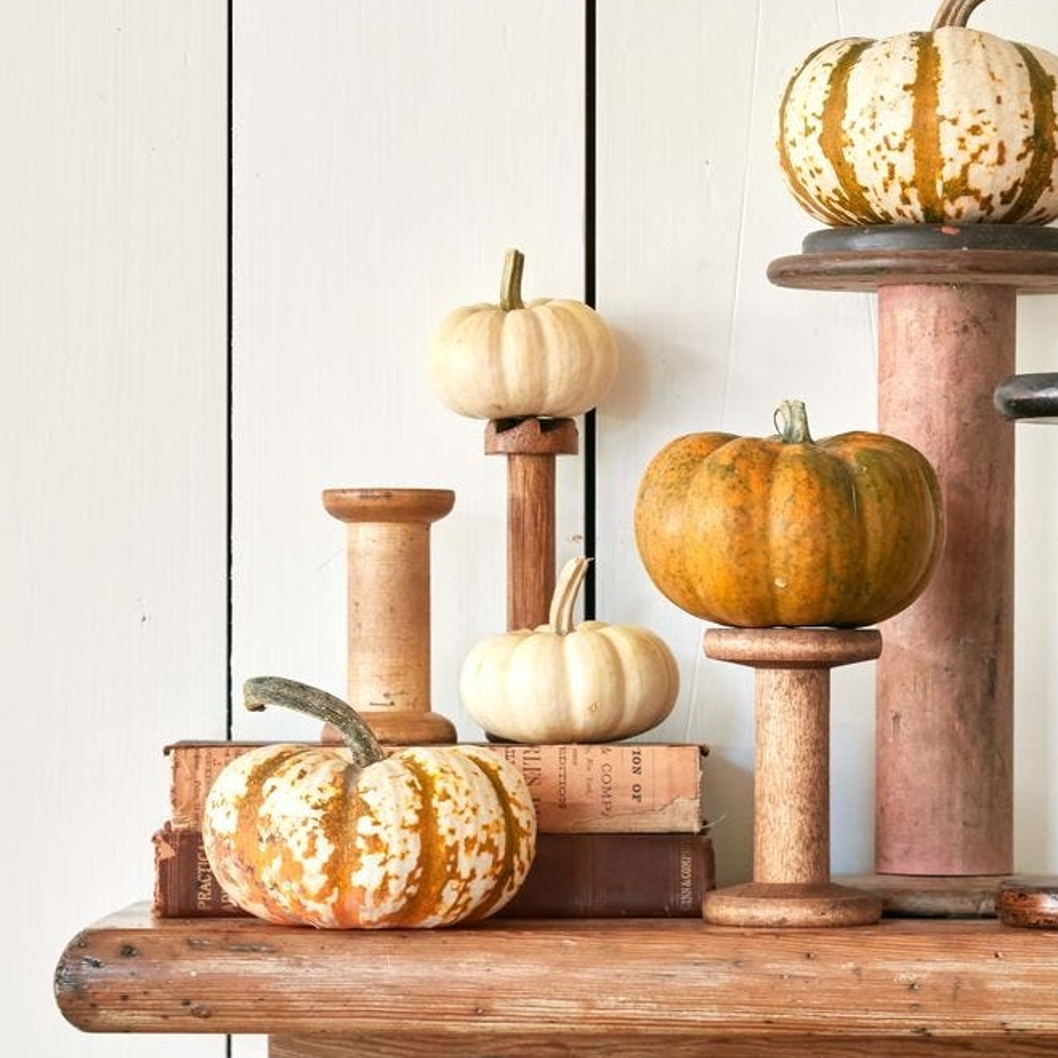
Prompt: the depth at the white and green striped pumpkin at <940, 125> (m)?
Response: 1.175 m

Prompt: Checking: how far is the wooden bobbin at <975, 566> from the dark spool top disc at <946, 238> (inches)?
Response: 4.9 in

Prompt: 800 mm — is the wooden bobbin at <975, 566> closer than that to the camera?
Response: no

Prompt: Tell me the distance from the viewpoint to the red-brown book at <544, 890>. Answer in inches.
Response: 46.4 in

